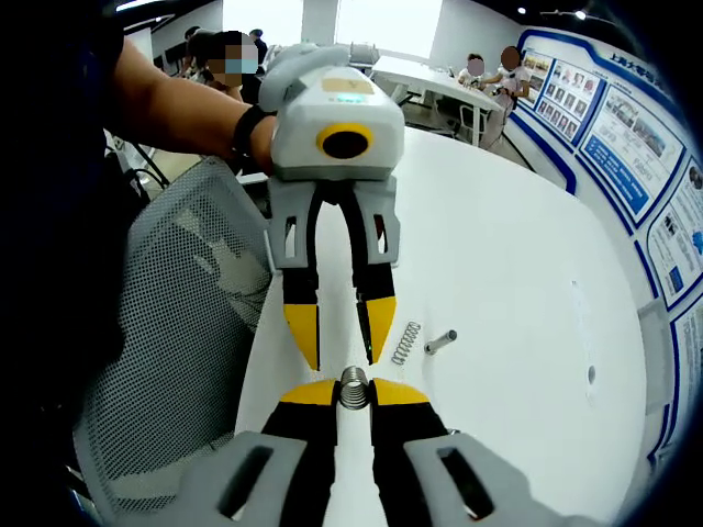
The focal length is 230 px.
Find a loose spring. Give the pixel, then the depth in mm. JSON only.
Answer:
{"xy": [405, 344], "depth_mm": 256}

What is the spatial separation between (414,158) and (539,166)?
9.502ft

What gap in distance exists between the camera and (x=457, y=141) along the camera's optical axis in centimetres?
59.0

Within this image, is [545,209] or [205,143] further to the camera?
[545,209]

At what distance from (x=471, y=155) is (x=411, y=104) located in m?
3.174

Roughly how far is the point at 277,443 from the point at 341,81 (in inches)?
5.94

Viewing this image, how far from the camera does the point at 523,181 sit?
530mm

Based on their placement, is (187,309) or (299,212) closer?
(299,212)

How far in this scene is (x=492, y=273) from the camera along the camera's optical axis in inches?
12.88

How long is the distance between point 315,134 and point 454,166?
1.674ft

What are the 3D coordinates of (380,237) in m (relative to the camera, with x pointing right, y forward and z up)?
(0.017, 0.156, 0.023)

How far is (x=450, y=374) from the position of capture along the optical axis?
0.241m

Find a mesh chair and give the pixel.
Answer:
(176, 331)

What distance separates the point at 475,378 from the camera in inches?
9.43

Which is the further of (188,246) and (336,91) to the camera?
(188,246)

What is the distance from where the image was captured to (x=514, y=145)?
8.126 ft

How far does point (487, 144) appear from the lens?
1.892 m

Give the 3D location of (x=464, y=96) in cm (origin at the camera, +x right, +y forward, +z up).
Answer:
(89.2, 134.7, 144.8)

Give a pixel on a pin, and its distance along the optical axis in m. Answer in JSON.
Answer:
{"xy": [439, 342], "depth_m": 0.224}

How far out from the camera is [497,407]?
21.8 centimetres
